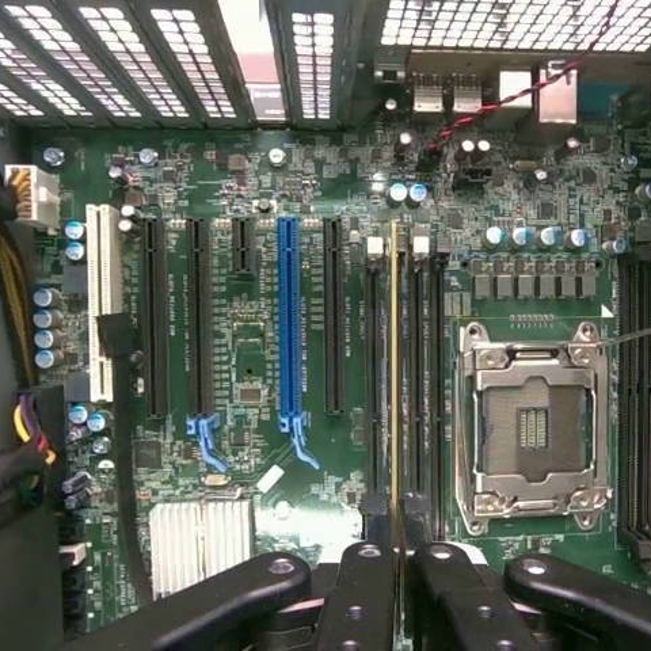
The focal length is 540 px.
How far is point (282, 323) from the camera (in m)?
0.240
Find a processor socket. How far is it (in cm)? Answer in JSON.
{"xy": [530, 427], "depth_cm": 25.7}
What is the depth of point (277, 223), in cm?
24.0
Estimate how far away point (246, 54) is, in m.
0.180
